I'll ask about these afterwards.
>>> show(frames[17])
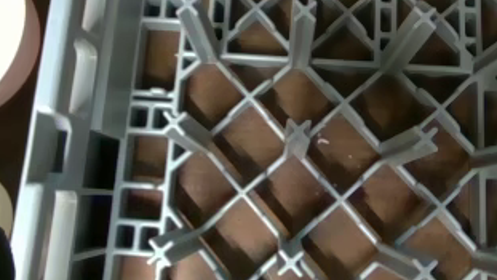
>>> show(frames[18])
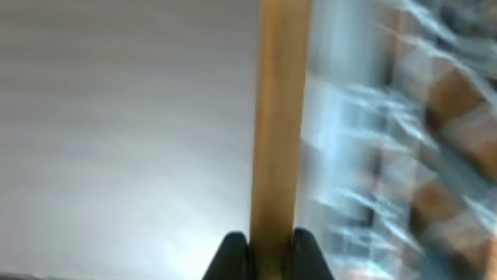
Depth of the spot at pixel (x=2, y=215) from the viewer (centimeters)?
29.7

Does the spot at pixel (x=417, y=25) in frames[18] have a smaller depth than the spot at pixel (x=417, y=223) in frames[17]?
Yes.

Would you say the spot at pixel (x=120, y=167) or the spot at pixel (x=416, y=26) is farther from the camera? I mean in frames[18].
spot at pixel (x=120, y=167)

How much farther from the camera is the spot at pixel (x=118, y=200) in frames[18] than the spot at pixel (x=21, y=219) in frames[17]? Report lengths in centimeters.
7.6

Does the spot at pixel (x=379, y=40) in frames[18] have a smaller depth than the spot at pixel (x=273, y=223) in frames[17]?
Yes.

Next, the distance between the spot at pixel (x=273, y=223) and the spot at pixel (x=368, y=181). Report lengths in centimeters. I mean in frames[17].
5.9

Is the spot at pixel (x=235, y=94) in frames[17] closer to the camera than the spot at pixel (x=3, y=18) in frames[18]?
No.

